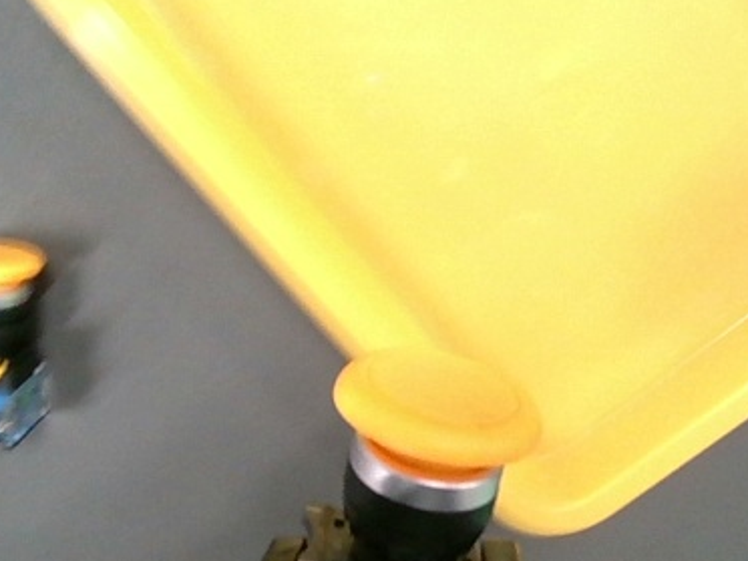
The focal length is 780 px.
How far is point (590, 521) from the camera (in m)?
0.342
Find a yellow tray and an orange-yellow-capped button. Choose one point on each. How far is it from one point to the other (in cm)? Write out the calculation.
Yellow tray: pixel (616, 117), depth ≈ 31.8 cm
Orange-yellow-capped button: pixel (443, 409), depth ≈ 14.1 cm
Offset in the image plane ≈ 12.4 cm
Depth offset = 31.8 - 14.1 = 17.7 cm
Total distance = √(offset in the image plane² + depth offset²) = √(12.4² + 17.7²) = 21.6 cm
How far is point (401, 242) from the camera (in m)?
0.329
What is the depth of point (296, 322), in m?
0.340
